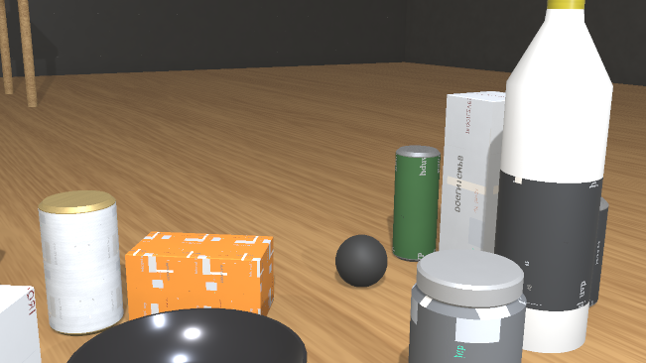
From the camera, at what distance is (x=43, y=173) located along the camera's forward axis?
4.019 feet

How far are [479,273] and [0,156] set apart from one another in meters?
1.207

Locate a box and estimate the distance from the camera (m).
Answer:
[199, 273], 0.620 m

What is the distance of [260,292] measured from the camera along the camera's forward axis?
61.8 cm

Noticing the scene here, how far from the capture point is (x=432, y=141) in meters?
1.564

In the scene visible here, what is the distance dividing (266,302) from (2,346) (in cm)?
38.1

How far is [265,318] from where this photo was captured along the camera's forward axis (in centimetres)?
55.3

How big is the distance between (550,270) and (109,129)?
1.344 m

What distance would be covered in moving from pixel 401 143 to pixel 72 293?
1.036 m

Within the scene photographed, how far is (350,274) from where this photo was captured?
701mm

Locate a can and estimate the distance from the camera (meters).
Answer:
(416, 201), 0.777 meters

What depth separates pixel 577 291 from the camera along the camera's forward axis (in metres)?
0.575

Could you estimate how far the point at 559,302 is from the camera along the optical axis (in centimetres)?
57.3

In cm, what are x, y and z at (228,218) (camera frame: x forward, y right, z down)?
(96.4, -13.5, 5.3)

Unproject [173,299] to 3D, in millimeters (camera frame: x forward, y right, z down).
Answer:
(629, -140, 110)

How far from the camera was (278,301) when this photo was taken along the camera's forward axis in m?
0.690

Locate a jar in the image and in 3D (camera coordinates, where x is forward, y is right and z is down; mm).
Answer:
(465,339), at (407, 87, 97)
